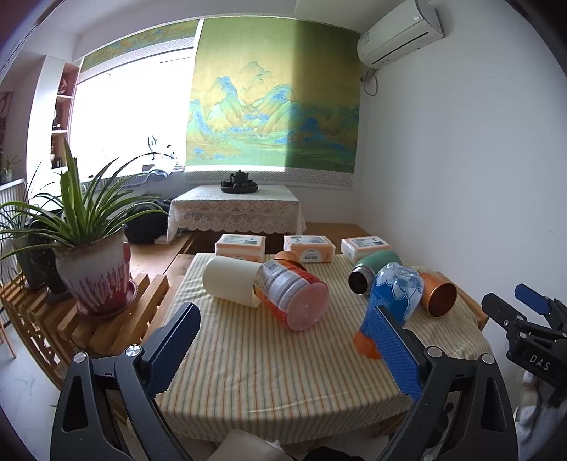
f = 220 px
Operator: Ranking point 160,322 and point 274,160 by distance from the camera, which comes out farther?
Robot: Point 274,160.
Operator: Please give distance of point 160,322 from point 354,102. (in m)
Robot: 2.02 metres.
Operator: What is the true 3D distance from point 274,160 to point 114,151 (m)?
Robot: 2.03 metres.
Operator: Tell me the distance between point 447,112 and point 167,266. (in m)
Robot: 1.74 metres.
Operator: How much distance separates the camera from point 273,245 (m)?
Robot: 1.39 metres.
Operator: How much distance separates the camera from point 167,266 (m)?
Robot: 1.04 metres.
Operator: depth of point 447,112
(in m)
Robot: 0.78 metres.
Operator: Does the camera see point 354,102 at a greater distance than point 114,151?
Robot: Nope.
